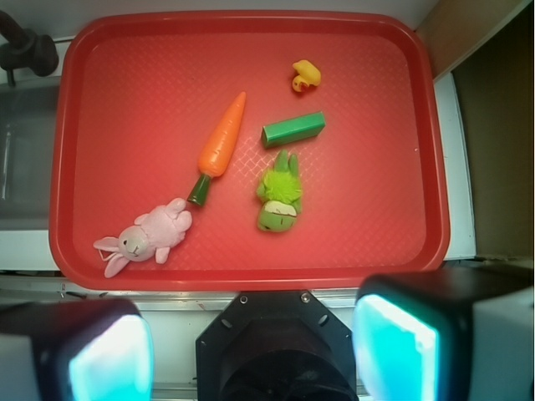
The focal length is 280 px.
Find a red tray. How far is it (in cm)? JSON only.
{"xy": [368, 242], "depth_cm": 29.9}
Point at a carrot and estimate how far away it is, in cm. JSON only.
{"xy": [223, 144], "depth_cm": 28.5}
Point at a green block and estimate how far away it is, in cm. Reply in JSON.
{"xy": [292, 129], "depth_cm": 28.5}
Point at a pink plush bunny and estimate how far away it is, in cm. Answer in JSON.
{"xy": [146, 239], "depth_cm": 26.7}
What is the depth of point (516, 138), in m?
0.25
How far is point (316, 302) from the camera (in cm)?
27.5
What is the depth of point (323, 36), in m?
0.32
